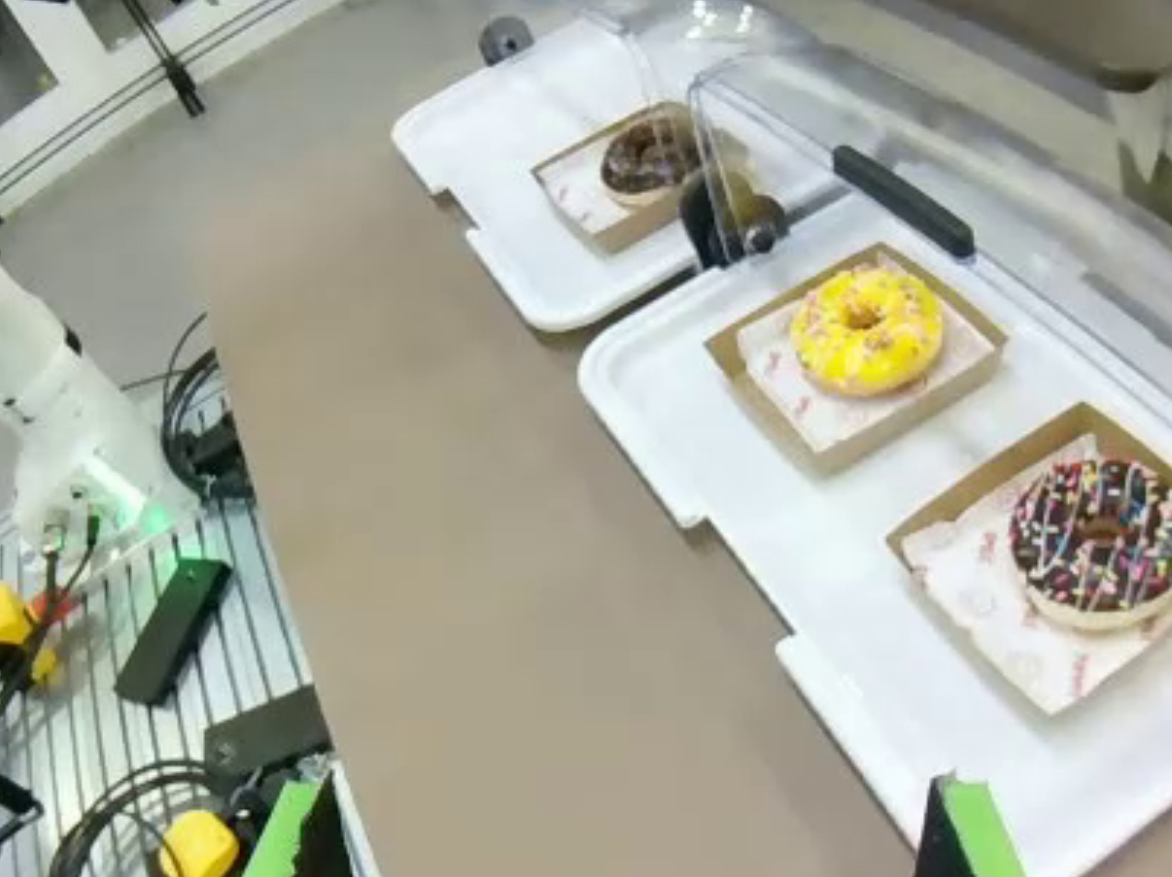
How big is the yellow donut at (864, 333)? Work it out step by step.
Real size ≈ 9.4 cm
Edges: (791, 332), (943, 332)
Size in pixels = 943 - 791 = 152 px
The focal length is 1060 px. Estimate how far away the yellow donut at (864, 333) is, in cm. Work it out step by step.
Distance from the camera = focal length · real size / size in pixels = 1060 · 9.4 / 152 = 65.6 cm
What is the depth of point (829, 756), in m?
0.500
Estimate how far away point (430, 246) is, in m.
0.901
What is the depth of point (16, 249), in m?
3.617
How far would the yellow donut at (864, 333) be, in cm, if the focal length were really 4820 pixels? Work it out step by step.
Distance from the camera = focal length · real size / size in pixels = 4820 · 9.4 / 152 = 298.1 cm
